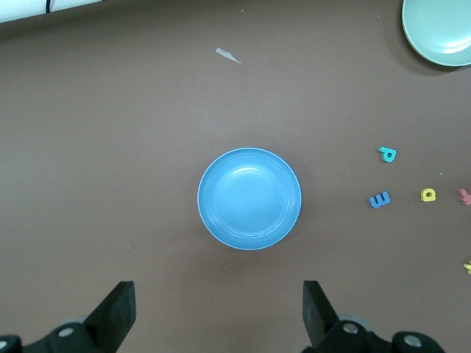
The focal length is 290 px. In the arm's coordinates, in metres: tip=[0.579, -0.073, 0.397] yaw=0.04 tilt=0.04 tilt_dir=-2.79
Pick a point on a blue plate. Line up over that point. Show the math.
Blue plate: pixel (249, 191)
Where the gripper would land: (240, 191)
Gap right in the image ~ 0.016 m
Gap up in the image ~ -0.002 m
Image right, in the arm's axes = (cos(yaw), sin(yaw)) = (cos(0.04), sin(0.04)) = (0.999, 0.040)
Image up, in the arm's axes = (-sin(yaw), cos(yaw)) = (-0.040, 0.999)
Move = gap right * image right + gap up * image up = 0.016 * (0.999, 0.040) + (-0.002) * (-0.040, 0.999) = (0.016, -0.001) m
Target = tip + move = (0.579, -0.073) + (0.016, -0.001) = (0.595, -0.074) m
Distance to move = sqrt(0.016**2 + (-0.001)**2) = 0.016 m
Lined up before moving (within 0.02 m)? 0.016 < 0.02, so yes
